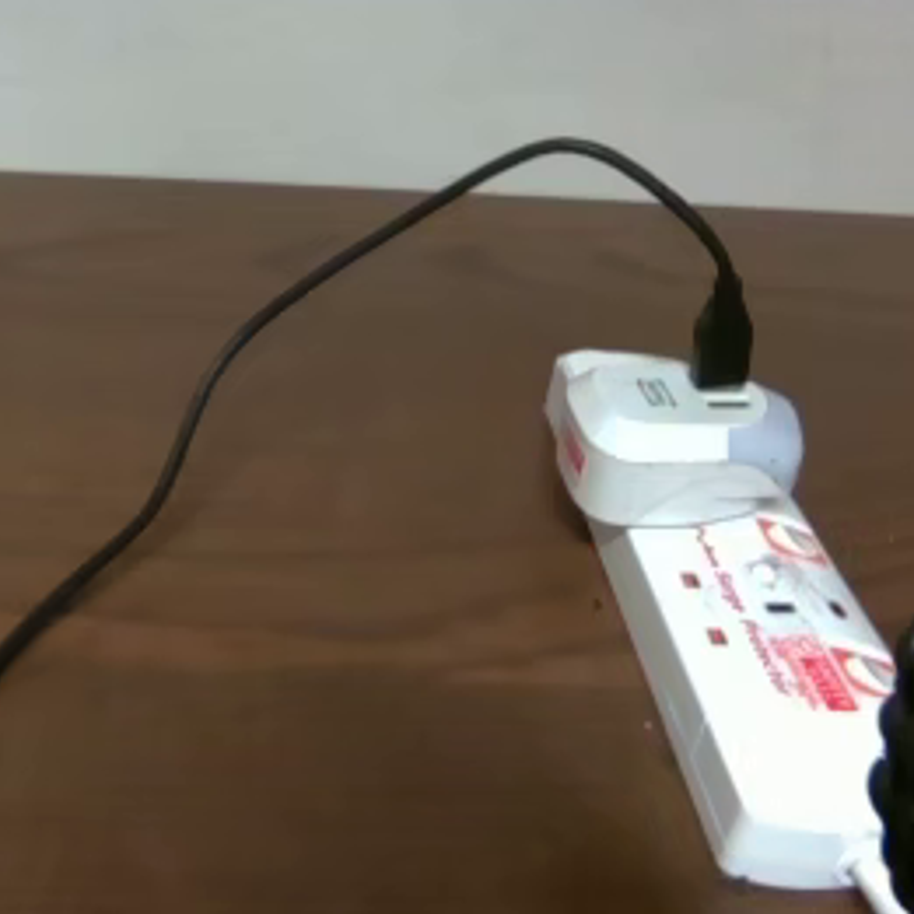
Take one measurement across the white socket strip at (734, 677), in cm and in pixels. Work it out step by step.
Real size: about 6.7 cm
Edges: (655, 709), (874, 623)
Apparent size = sqrt((874 - 655)^2 + (709 - 623)^2) = 235 px
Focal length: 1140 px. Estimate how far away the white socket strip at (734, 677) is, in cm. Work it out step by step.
Distance = focal length * real size / apparent size = 1140 * 6.7 / 235 = 32.5 cm
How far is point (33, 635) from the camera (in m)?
0.33
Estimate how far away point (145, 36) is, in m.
0.58
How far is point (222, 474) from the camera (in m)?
0.40
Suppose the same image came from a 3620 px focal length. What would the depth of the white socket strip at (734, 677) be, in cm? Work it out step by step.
Distance = focal length * real size / apparent size = 3620 * 6.7 / 235 = 103.2 cm
